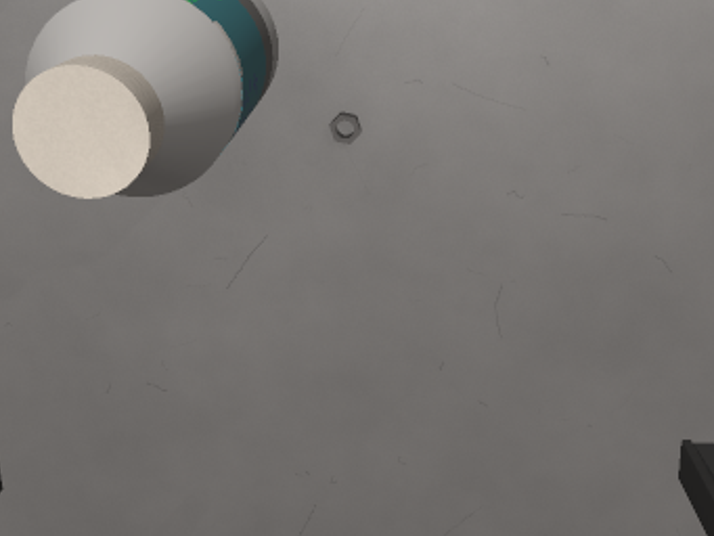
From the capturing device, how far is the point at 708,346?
1.145 feet

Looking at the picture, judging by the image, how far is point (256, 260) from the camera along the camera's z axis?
0.346 meters

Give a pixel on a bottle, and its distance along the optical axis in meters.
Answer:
[143, 82], 0.210 meters

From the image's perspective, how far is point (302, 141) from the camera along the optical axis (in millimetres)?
328

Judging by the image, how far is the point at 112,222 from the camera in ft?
1.128

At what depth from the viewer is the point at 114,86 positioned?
0.660 feet

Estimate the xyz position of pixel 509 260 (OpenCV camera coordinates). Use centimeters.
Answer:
(5.6, -0.3, 34.0)

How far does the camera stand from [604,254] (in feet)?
1.107

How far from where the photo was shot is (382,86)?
1.046ft

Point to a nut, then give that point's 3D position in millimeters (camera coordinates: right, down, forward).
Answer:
(346, 137), at (-4, -46, 323)

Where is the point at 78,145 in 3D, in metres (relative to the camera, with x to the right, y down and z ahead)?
(-0.061, -0.027, 0.207)

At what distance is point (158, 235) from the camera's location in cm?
34.5
